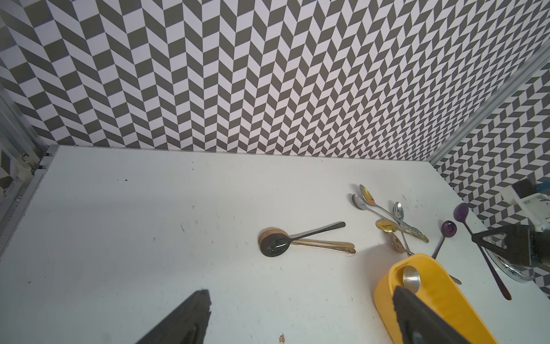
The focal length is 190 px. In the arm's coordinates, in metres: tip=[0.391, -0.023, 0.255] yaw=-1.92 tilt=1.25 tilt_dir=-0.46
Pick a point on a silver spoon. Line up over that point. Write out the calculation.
Silver spoon: at (411, 276)
Going straight down, the gripper lands: below the picture
Gap right in the picture ≈ 0.335 m
Gap up in the picture ≈ 0.115 m
Picture right, in the arm's axes = (cos(yaw), sin(yaw)) = (cos(-1.92), sin(-1.92)) = (-0.342, -0.940)
Picture up, in the arm's axes = (-sin(yaw), cos(yaw)) = (0.940, -0.342)
Move = gap right × picture right + gap up × picture up = 0.335 × (-0.342, -0.940) + 0.115 × (0.940, -0.342) = (-0.006, -0.354) m
New position = tip + move = (0.391, -0.023) + (-0.006, -0.354) = (0.385, -0.377) m
Distance to move = √((-0.006)² + (-0.354)²) = 0.354 m
Lined up to begin with (within 0.02 m)? 0.354 ≥ 0.02, so no
